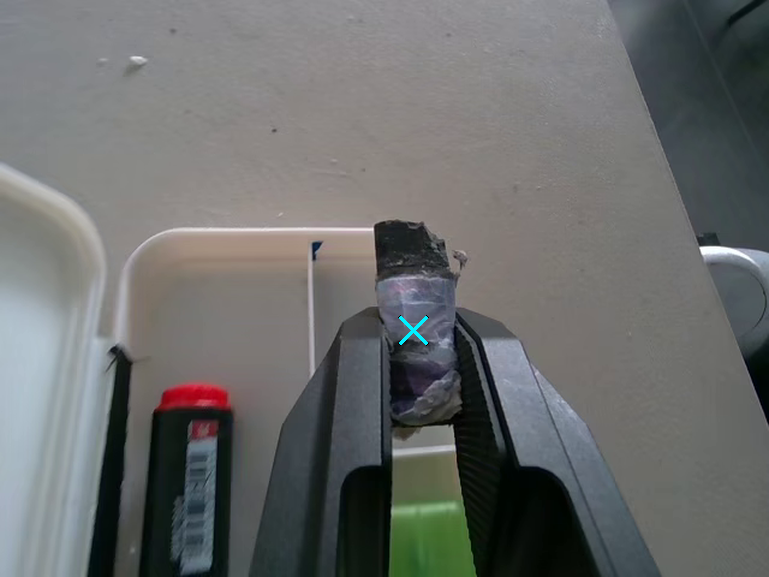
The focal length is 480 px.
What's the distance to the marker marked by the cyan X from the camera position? 3.4 inches
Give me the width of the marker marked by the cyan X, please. 0.5 inches
